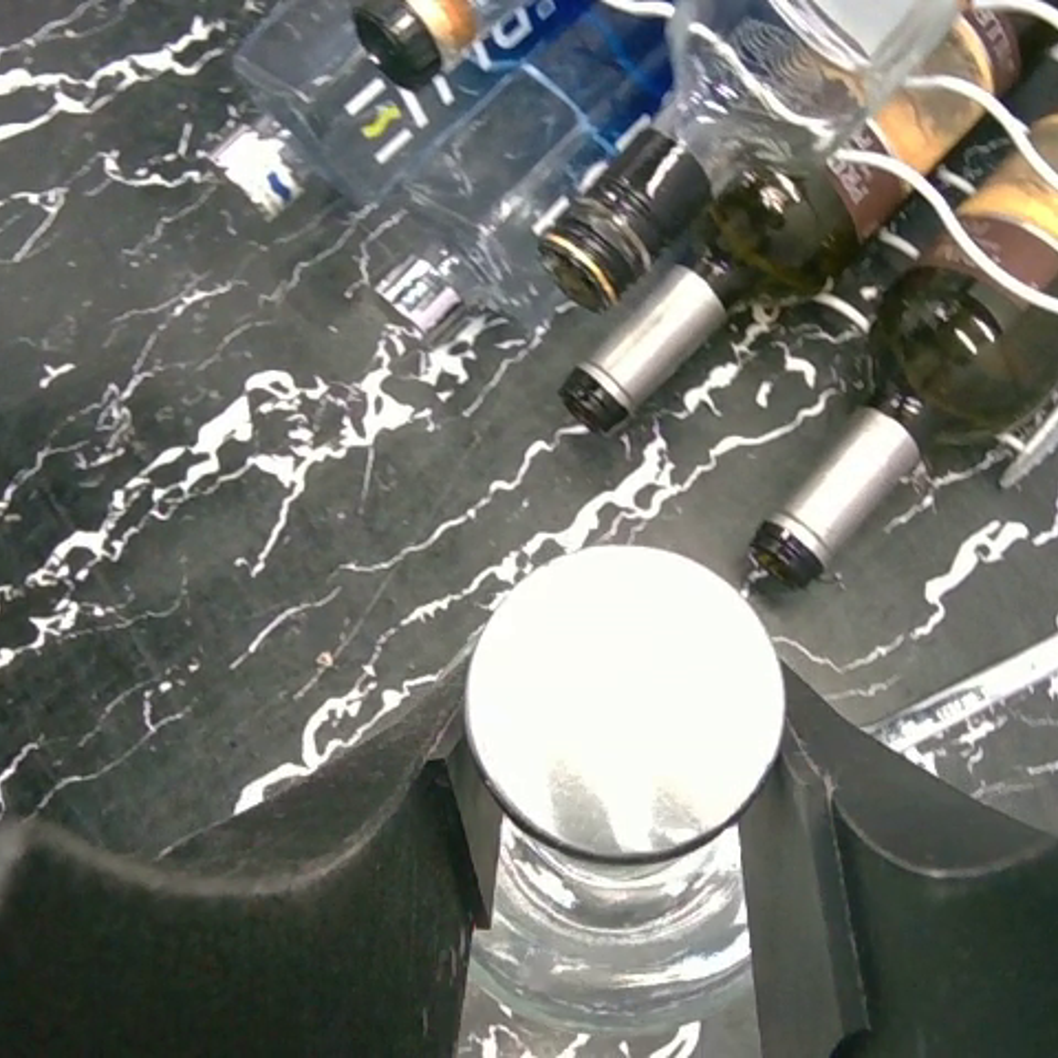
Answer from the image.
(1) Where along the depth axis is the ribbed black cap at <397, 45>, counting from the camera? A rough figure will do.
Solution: 273mm
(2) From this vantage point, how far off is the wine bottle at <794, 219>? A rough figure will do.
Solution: 362mm
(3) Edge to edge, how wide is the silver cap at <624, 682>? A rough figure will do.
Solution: 33mm
